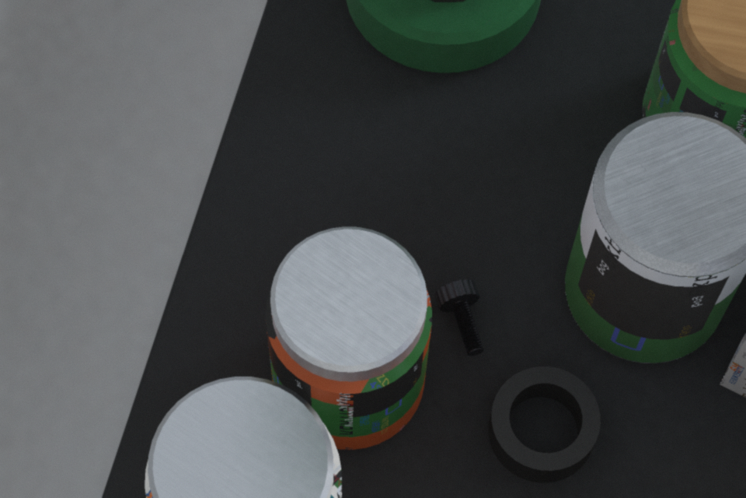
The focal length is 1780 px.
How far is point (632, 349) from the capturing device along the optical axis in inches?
31.13

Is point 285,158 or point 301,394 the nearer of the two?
point 301,394

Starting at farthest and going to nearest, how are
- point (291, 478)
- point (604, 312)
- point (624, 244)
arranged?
point (604, 312), point (624, 244), point (291, 478)

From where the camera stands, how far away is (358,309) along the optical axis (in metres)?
0.707

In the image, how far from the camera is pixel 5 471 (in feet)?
4.212

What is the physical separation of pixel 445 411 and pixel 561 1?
0.222m

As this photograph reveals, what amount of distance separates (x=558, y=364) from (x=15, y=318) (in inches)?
20.60

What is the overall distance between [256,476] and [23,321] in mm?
640

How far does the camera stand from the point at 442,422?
31.29 inches

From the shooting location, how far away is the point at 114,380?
1.570 m

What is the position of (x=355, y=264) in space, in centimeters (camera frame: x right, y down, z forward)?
(-0.7, 0.6, 71.5)

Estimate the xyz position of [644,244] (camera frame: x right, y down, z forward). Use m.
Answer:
(0.109, -0.002, 0.711)

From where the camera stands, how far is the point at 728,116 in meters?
0.779

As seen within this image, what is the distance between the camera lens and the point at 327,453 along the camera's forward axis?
2.081 feet

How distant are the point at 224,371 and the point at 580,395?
0.525ft

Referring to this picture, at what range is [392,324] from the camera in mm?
704

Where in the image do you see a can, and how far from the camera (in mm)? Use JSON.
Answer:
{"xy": [660, 238], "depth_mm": 712}

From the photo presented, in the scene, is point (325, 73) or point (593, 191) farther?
point (325, 73)
